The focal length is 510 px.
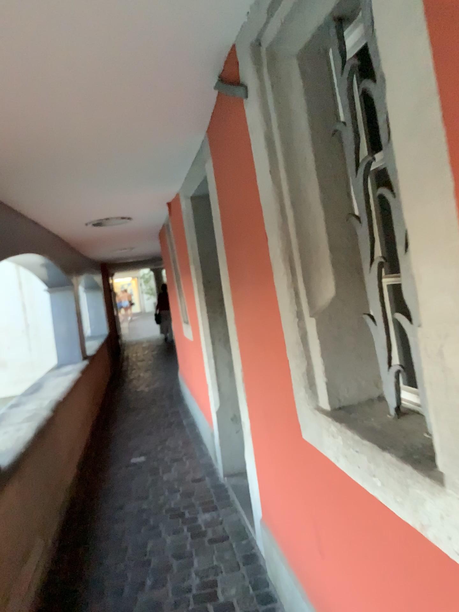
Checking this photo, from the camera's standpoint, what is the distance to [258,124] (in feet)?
4.58

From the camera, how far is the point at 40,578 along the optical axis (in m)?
2.45

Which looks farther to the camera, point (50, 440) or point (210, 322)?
point (210, 322)

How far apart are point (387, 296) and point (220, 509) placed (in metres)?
2.28

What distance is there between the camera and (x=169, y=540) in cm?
271

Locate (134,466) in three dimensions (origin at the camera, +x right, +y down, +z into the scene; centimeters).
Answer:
(-71, 125, 386)

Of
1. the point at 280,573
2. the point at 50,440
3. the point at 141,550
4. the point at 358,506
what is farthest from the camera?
the point at 50,440

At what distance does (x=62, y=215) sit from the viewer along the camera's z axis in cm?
379

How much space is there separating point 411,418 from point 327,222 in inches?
20.7

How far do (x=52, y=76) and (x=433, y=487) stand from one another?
4.66ft

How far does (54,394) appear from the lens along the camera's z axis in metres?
3.93

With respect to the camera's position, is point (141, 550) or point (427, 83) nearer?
point (427, 83)

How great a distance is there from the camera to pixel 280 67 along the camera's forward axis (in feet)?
4.30

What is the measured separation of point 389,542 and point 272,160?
95cm

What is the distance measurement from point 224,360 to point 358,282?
181cm

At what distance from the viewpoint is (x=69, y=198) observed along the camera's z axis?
10.4 ft

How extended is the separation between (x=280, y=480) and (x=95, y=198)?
2.19 meters

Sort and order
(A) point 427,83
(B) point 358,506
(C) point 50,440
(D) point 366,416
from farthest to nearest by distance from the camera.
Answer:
(C) point 50,440, (D) point 366,416, (B) point 358,506, (A) point 427,83

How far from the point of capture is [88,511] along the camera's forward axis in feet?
10.5

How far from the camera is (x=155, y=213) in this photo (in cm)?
426

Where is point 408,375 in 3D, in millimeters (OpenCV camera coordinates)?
(393, 166, 1120)

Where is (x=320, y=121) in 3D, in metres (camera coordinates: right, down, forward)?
(0.24, -0.46, 1.33)

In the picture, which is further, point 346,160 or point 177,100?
point 177,100
